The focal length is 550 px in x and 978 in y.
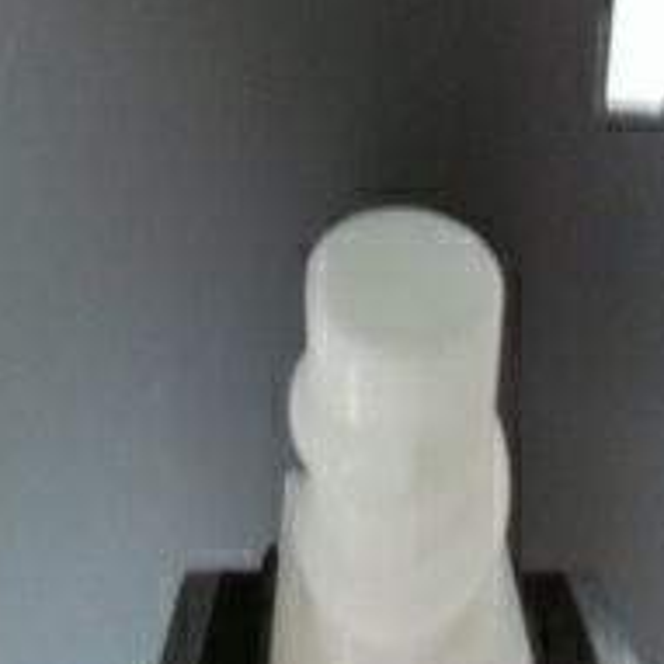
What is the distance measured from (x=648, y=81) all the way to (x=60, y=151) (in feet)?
0.356

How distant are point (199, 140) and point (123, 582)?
0.193 feet

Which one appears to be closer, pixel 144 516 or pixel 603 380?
pixel 603 380

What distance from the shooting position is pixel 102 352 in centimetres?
11.7

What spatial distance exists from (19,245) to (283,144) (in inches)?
2.27

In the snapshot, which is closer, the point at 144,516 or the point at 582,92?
the point at 582,92

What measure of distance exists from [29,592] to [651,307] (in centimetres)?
13.5

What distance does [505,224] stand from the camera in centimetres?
9.7

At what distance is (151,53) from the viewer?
0.345 feet

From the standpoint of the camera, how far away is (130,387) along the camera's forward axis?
0.117 m

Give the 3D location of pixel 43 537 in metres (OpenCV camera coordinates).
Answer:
(-0.064, 0.026, 0.127)

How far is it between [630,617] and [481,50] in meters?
0.066

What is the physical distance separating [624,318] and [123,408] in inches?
3.87

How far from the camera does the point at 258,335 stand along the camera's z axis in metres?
0.109

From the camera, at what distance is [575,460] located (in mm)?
100

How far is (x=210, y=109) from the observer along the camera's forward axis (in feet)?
0.342

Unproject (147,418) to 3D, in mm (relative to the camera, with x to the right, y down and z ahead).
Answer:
(-38, 10, 117)

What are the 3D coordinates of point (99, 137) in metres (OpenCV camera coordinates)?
(-0.045, -0.021, 0.110)

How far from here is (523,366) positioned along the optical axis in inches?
3.92

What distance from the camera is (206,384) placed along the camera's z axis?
0.113 meters
